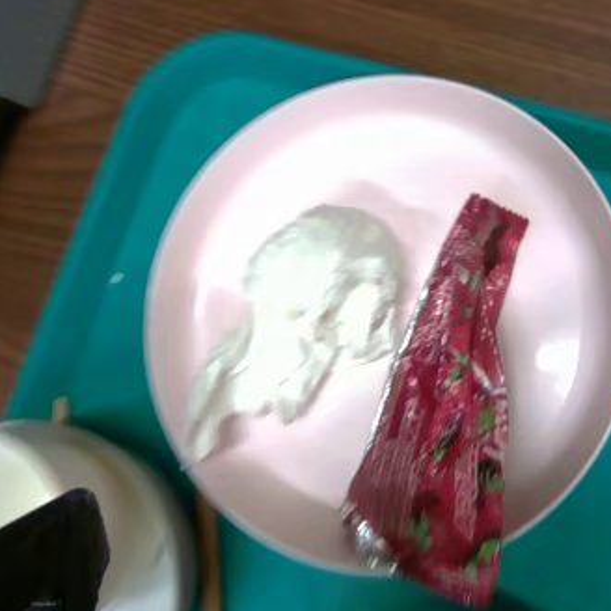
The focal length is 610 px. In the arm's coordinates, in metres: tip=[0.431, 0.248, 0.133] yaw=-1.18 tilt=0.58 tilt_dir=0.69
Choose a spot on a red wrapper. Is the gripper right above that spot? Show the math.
Red wrapper: pixel (440, 408)
Going straight down, the gripper lands at: (444, 447)
Error right in the image ~ -0.001 m
Error up in the image ~ 0.012 m
Image right, in the arm's axes = (cos(yaw), sin(yaw)) = (cos(-1.18), sin(-1.18)) = (0.381, -0.925)
Image up, in the arm's axes = (-sin(yaw), cos(yaw)) = (0.925, 0.381)
Move = error right * image right + error up * image up = -0.001 * (0.381, -0.925) + 0.012 * (0.925, 0.381) = (0.011, 0.005) m
New position = tip + move = (0.431, 0.248) + (0.011, 0.005) = (0.442, 0.253) m
Distance to move = sqrt(0.011**2 + 0.005**2) = 0.012 m
Lined up (within 0.02 m)? 0.012 < 0.02, so yes
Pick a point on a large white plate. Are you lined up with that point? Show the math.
Large white plate: pixel (537, 213)
Going straight down, the gripper lands at: (444, 447)
Error right in the image ~ 0.033 m
Error up in the image ~ 0.084 m
Image right, in the arm's axes = (cos(yaw), sin(yaw)) = (cos(-1.18), sin(-1.18)) = (0.381, -0.925)
Image up, in the arm's axes = (-sin(yaw), cos(yaw)) = (0.925, 0.381)
Move = error right * image right + error up * image up = 0.033 * (0.381, -0.925) + 0.084 * (0.925, 0.381) = (0.090, 0.001) m
New position = tip + move = (0.431, 0.248) + (0.090, 0.001) = (0.521, 0.249) m
Distance to move = sqrt(0.090**2 + 0.001**2) = 0.090 m
Lined up (within 0.02 m)? 0.090 >= 0.02, so no
